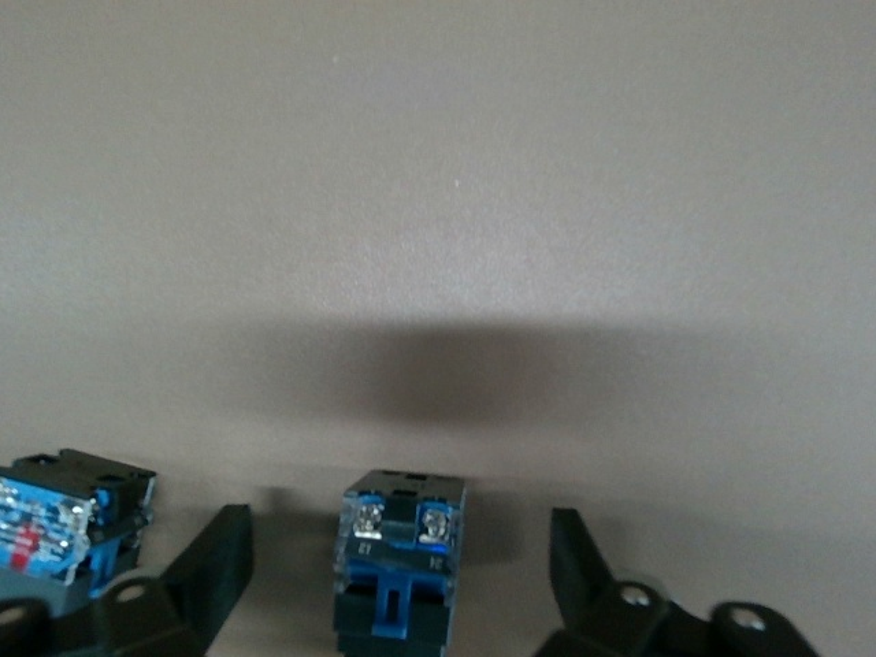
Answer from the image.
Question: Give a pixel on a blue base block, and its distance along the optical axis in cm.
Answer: [401, 548], 13.1 centimetres

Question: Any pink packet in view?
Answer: no

